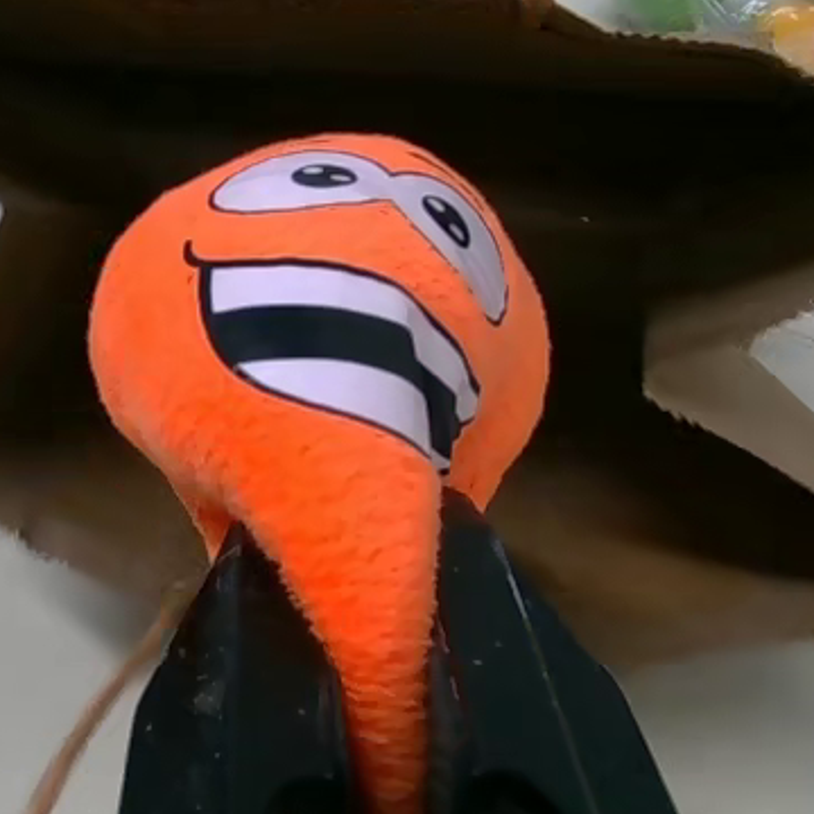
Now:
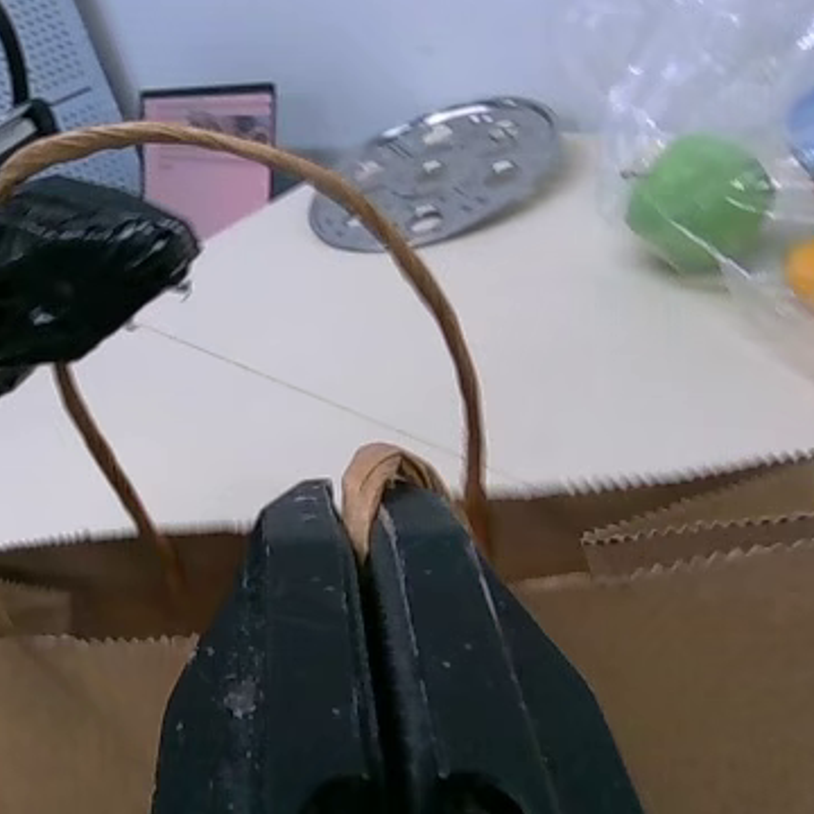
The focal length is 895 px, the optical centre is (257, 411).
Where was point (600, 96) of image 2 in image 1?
out of view
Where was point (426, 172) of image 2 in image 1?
out of view
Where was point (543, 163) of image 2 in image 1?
out of view
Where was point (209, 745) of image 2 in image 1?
on the gripper
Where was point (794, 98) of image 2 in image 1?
out of view
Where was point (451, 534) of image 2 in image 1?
on the gripper
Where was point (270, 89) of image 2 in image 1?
out of view
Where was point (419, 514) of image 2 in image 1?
on the gripper
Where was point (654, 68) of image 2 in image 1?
out of view
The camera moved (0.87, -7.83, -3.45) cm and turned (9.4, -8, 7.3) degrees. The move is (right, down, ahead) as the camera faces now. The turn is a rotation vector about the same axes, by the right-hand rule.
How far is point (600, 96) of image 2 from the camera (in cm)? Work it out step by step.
Same point in image 1: out of view, so can't triangulate
Depth ≈ 54.4 cm
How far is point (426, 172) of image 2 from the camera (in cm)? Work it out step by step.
Same point in image 1: out of view, so can't triangulate
Depth ≈ 71.3 cm
